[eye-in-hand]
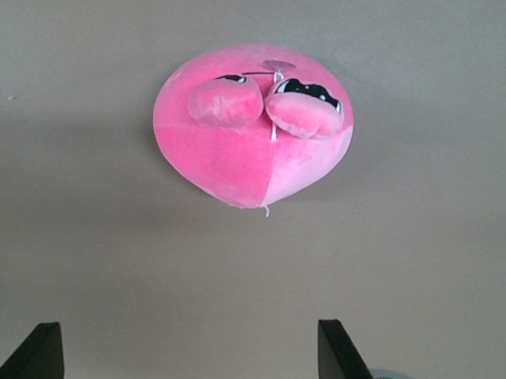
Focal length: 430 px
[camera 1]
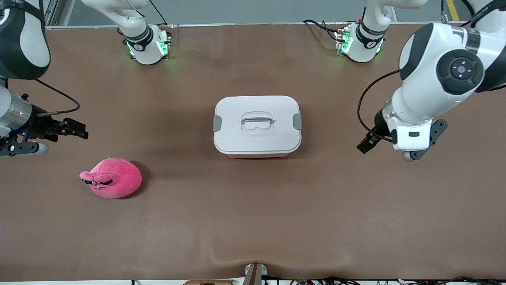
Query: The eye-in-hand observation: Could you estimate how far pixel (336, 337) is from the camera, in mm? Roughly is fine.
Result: Roughly 137 millimetres
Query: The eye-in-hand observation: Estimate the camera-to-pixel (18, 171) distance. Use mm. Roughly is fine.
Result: Roughly 486 millimetres
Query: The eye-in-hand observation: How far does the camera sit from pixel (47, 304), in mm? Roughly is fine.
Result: Roughly 525 millimetres
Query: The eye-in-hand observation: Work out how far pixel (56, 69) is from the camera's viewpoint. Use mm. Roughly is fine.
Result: Roughly 461 millimetres
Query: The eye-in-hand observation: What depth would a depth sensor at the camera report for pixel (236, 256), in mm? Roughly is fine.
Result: Roughly 517 millimetres
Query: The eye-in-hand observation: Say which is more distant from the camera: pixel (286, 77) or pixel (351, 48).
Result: Pixel (351, 48)
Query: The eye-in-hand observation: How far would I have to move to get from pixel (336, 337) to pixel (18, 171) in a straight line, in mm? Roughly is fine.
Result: Roughly 465 millimetres
